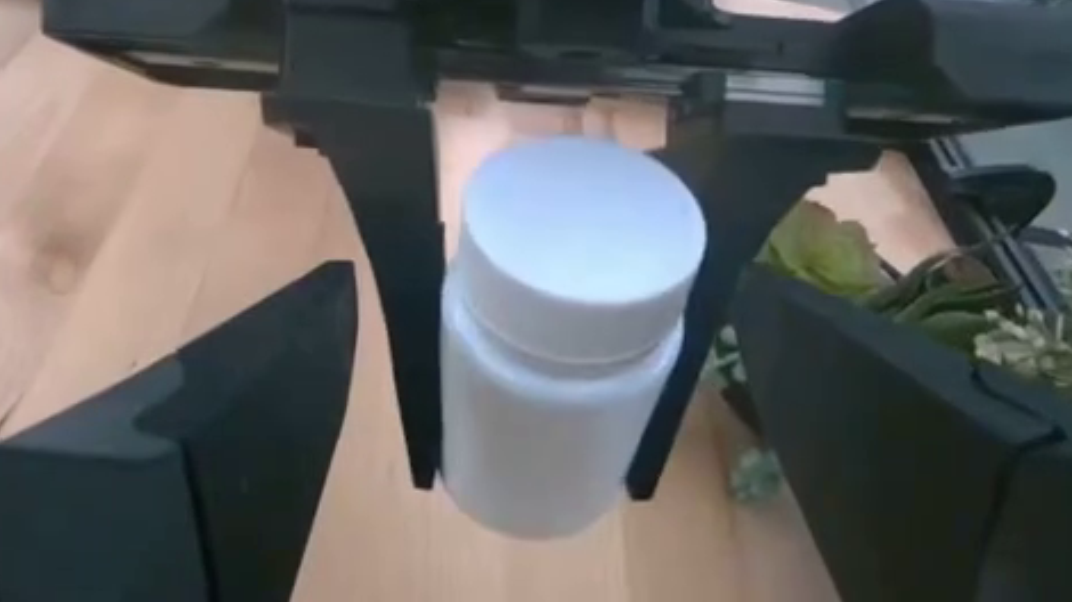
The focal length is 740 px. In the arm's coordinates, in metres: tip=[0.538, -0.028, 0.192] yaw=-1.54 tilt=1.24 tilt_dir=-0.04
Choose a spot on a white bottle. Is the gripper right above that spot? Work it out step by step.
White bottle: at (580, 247)
Going straight down, the gripper lands at: (548, 320)
Gap right in the image ≈ 0.002 m
Gap up in the image ≈ 0.003 m
Image right, in the arm's axes = (cos(yaw), sin(yaw)) = (cos(-1.54), sin(-1.54)) = (0.031, -1.000)
Image up, in the arm's axes = (-sin(yaw), cos(yaw)) = (1.000, 0.031)
Move = gap right · image right + gap up · image up = 0.002 · (0.031, -1.000) + 0.003 · (1.000, 0.031) = (0.003, -0.002) m
New position = tip + move = (0.538, -0.028) + (0.003, -0.002) = (0.541, -0.030) m
Distance to move = √(0.003² + (-0.002)²) = 0.004 m
Lined up (within 0.02 m)? 0.004 < 0.02, so yes
